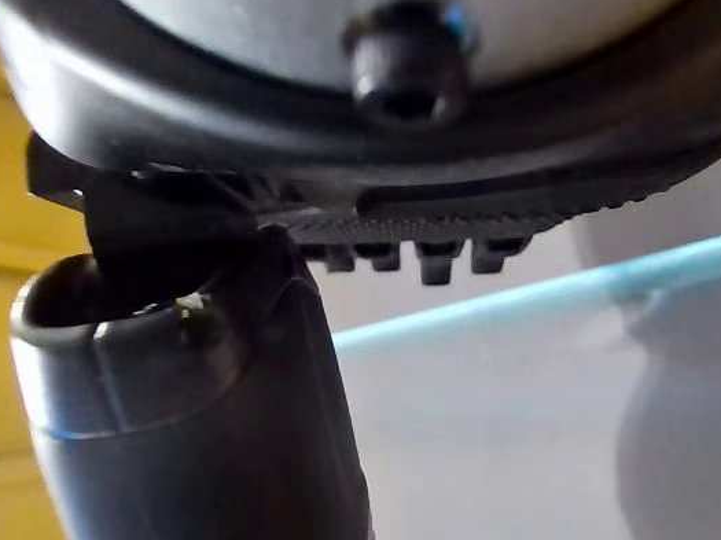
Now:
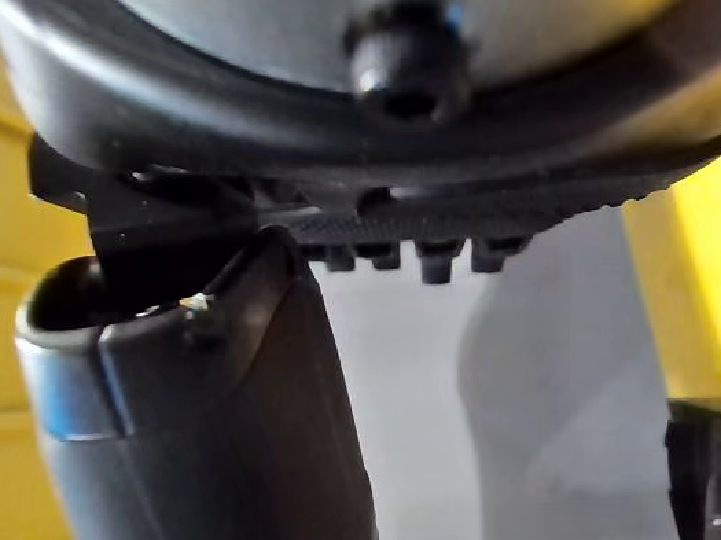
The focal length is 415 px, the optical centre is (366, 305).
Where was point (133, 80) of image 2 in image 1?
moved
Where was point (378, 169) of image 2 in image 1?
on the gripper
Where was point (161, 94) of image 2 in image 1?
moved
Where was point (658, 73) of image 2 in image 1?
on the gripper
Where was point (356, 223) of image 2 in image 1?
on the gripper
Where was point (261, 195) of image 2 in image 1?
on the gripper
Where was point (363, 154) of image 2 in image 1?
on the gripper
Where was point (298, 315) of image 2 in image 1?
on the gripper
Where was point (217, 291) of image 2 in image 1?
on the gripper
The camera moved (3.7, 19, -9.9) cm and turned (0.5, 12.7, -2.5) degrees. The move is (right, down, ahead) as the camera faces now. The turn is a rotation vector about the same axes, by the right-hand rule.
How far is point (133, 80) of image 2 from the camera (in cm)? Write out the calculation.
Match in image 1: it moved, so can't triangulate
Depth ≈ 5.3 cm
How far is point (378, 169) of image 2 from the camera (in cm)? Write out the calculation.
Match in image 1: it moves with the camera, so can't triangulate
Depth ≈ 6.0 cm
